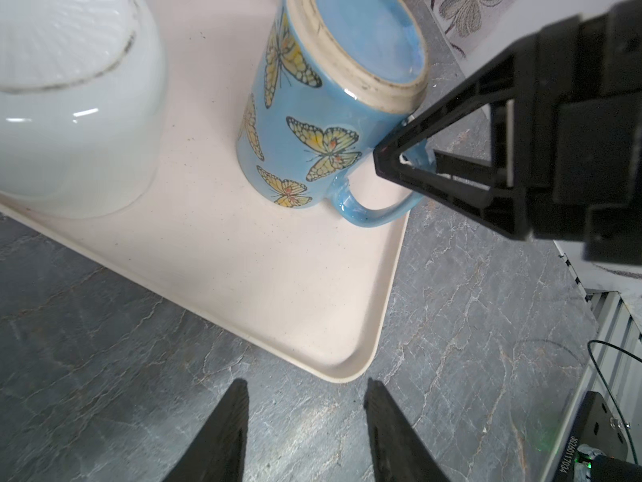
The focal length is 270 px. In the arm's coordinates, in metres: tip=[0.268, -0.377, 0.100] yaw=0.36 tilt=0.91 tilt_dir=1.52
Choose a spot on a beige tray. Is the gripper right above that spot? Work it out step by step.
Beige tray: pixel (286, 275)
Going straight down, the gripper lands at: (243, 369)
Gap right in the picture ≈ 0.026 m
Gap up in the picture ≈ 0.058 m
Picture right, in the arm's axes = (cos(yaw), sin(yaw)) = (cos(0.36), sin(0.36)) = (0.936, 0.352)
Picture up, in the arm's axes = (-sin(yaw), cos(yaw)) = (-0.352, 0.936)
Move = gap right × picture right + gap up × picture up = 0.026 × (0.936, 0.352) + 0.058 × (-0.352, 0.936) = (0.004, 0.063) m
Goal = tip + move = (0.268, -0.377) + (0.004, 0.063) = (0.272, -0.314) m
Length of the move = √(0.004² + 0.063²) = 0.063 m
Lined up (within 0.02 m)? 0.063 ≥ 0.02, so no
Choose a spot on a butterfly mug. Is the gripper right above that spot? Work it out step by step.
Butterfly mug: pixel (342, 76)
Going straight down, the gripper lands at: (243, 369)
Gap right in the picture ≈ 0.004 m
Gap up in the picture ≈ 0.114 m
Picture right, in the arm's axes = (cos(yaw), sin(yaw)) = (cos(0.36), sin(0.36)) = (0.936, 0.352)
Picture up, in the arm's axes = (-sin(yaw), cos(yaw)) = (-0.352, 0.936)
Move = gap right × picture right + gap up × picture up = 0.004 × (0.936, 0.352) + 0.114 × (-0.352, 0.936) = (-0.036, 0.108) m
Goal = tip + move = (0.268, -0.377) + (-0.036, 0.108) = (0.232, -0.269) m
Length of the move = √((-0.036)² + 0.108²) = 0.114 m
Lined up (within 0.02 m)? 0.114 ≥ 0.02, so no
